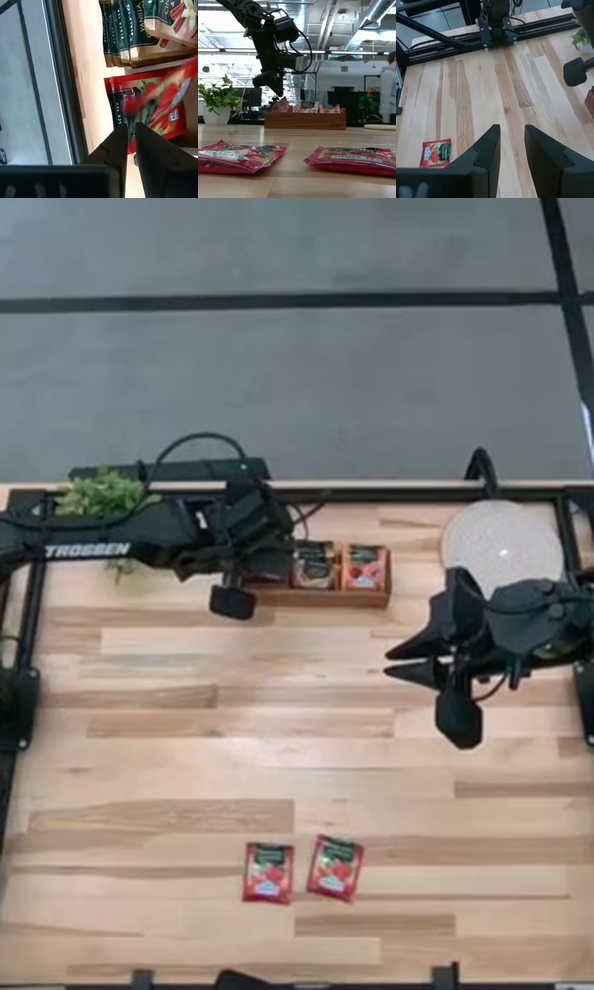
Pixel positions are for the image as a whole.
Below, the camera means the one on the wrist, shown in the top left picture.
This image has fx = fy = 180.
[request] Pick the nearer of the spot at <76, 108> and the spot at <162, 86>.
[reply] the spot at <162, 86>
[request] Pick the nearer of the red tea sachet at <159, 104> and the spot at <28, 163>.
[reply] the red tea sachet at <159, 104>
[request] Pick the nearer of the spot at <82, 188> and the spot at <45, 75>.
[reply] the spot at <82, 188>
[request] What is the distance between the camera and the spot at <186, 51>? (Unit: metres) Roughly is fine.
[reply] ~0.14 metres
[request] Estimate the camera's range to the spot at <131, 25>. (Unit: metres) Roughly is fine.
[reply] ~0.14 metres
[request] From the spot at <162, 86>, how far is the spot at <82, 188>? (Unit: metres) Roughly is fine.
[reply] ~0.11 metres
